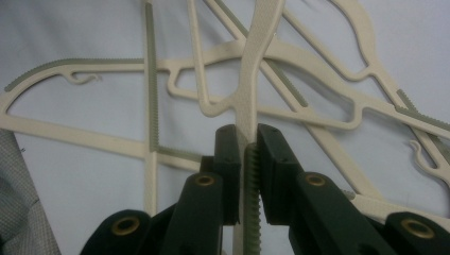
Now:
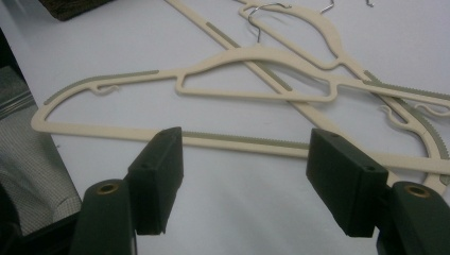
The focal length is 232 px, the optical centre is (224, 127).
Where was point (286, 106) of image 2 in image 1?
[297, 126]
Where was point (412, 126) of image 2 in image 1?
[442, 173]
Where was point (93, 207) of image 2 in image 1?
on the gripper
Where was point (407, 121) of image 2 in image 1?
[437, 165]
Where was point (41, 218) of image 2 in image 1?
[14, 213]
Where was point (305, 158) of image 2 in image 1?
hidden
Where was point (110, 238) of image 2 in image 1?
on the gripper
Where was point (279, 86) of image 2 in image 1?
[293, 99]
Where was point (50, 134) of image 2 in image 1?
[13, 133]
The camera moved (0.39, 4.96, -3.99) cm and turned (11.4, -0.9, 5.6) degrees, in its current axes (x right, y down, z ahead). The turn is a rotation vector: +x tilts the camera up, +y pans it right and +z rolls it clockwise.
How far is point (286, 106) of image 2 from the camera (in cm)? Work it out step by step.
Same point in image 1: (297, 126)
Lens distortion: small
With the camera's turn undone = (297, 126) rotated by (-11.4, 0.9, -5.6) degrees = (304, 165)
Shift in y = 165 - 106 = 59 px
Pixels from centre = 165 - 127 = 38 px
Depth = (focal length * move down - pixels from centre * move ahead) / shift = (232 * 4.96 - 38 * (-3.99)) / 59 = (1150.72 - (-151.62)) / 59 = 1302.34 / 59 = 22.1 cm
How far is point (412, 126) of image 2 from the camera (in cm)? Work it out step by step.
Same point in image 1: (442, 173)
Lens distortion: small
With the camera's turn undone = (442, 173) rotated by (-11.4, 0.9, -5.6) degrees = (467, 201)
Shift in y = 201 - 126 = 75 px
Pixels from centre = 201 - 127 = 74 px
Depth = (focal length * move down - pixels from centre * move ahead) / shift = (232 * 4.96 - 74 * (-3.99)) / 75 = (1150.72 - (-295.26)) / 75 = 1445.98 / 75 = 19.3 cm
